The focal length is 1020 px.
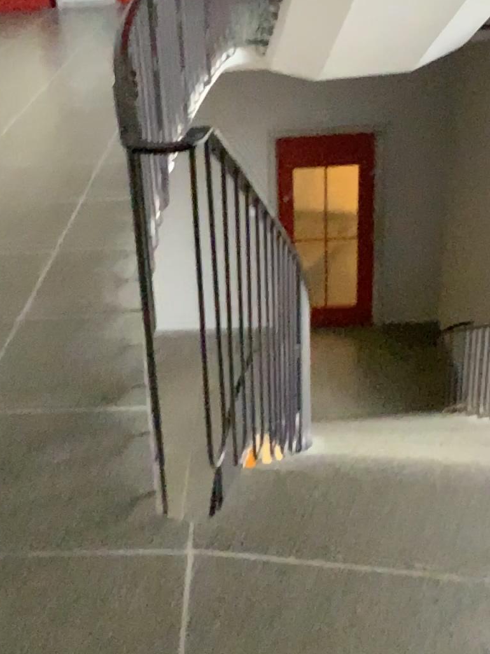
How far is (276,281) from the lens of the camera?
3234mm

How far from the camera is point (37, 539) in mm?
2363

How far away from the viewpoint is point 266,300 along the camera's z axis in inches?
126

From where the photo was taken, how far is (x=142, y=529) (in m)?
2.39

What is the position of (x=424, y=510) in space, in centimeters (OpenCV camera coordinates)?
(43, 44, 244)

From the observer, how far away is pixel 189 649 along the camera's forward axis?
2.01m

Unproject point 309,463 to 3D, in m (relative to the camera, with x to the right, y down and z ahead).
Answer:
(0.18, 0.37, 2.78)

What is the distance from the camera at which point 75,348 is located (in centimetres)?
333

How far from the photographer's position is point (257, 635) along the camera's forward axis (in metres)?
2.05

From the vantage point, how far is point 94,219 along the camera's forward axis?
4495mm

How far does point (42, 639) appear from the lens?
205 centimetres
